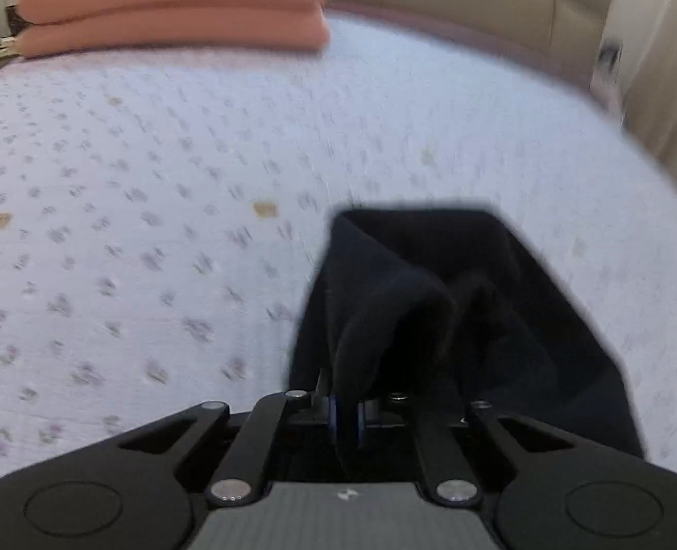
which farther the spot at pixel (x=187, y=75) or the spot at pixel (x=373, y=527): The spot at pixel (x=187, y=75).
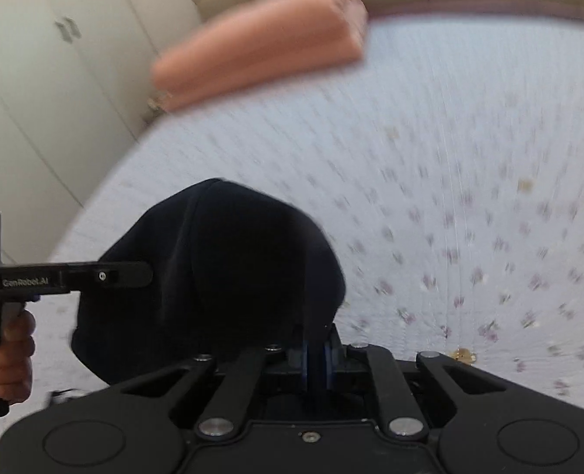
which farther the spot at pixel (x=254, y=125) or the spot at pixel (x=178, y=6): The spot at pixel (x=178, y=6).
